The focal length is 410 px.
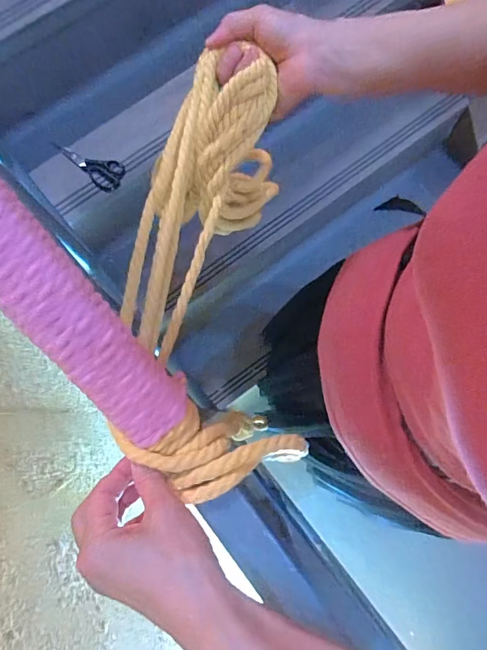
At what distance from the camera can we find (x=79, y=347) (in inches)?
10.71

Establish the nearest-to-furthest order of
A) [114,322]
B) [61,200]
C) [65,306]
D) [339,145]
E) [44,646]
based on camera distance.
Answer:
[65,306] → [114,322] → [44,646] → [61,200] → [339,145]

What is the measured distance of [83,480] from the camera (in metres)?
0.707

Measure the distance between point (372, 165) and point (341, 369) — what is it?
0.841m

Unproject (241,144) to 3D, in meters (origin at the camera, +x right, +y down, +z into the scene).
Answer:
(-0.002, -0.179, 0.407)

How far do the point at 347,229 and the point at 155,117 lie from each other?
0.644 m

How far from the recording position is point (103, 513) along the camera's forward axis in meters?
0.282

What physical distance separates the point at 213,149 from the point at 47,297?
22.6 centimetres

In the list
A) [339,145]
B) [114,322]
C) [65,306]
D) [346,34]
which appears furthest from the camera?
[339,145]

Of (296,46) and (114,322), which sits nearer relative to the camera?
(114,322)

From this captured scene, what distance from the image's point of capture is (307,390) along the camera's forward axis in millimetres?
963

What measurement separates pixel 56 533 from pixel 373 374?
1.498ft

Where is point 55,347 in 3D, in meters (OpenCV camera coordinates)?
(-0.124, 0.015, 0.270)

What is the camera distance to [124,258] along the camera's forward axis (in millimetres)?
1048

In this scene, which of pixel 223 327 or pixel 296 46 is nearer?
pixel 296 46

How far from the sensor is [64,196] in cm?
85.2

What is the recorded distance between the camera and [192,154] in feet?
1.338

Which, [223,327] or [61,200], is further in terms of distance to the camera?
[223,327]

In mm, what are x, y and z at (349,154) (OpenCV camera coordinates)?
(279, -450, 1082)

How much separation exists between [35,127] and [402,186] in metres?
1.027

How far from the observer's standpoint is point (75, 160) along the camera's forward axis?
2.904 feet

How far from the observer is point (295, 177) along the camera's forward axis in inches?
42.87

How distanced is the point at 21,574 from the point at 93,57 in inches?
36.85
